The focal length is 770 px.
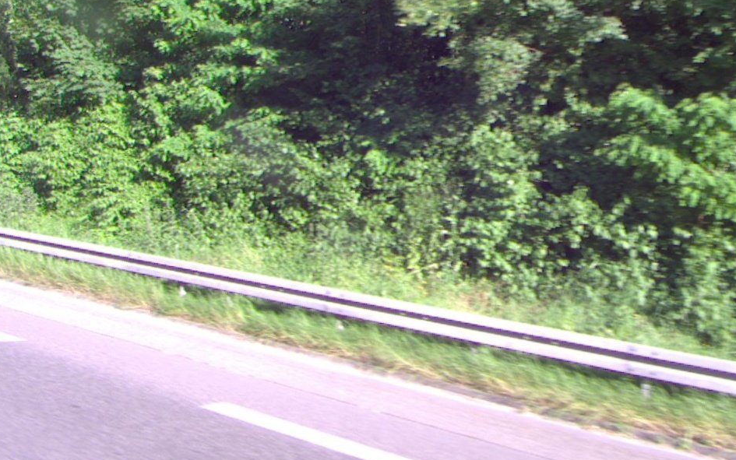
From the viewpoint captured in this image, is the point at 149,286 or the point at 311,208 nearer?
the point at 149,286

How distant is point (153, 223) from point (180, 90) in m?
2.76

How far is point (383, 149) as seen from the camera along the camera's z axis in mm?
13650

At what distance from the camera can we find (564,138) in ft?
38.3

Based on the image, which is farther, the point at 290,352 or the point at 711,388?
the point at 290,352

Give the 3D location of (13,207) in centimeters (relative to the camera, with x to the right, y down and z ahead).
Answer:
(-742, -45, 1689)

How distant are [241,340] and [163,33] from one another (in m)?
12.3

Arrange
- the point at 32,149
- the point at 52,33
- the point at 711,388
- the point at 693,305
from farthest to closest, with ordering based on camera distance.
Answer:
1. the point at 32,149
2. the point at 52,33
3. the point at 693,305
4. the point at 711,388

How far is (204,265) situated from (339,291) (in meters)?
2.99

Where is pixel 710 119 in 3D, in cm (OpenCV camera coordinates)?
(448, -139, 974)

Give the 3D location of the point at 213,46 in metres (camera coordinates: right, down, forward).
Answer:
(-3.19, -3.67, 16.38)

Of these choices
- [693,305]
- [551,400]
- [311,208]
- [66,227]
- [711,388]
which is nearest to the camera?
[711,388]

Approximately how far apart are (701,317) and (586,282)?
6.41ft

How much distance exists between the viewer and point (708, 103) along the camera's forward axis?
32.1 feet

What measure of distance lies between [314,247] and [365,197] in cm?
342

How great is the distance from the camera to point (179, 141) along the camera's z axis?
642 inches

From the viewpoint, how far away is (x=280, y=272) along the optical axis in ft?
42.6

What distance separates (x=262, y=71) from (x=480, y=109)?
177 inches

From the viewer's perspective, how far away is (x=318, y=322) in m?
10.3

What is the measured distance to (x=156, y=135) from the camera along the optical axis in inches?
677

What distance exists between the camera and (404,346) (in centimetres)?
922

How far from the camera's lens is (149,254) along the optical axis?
14904mm
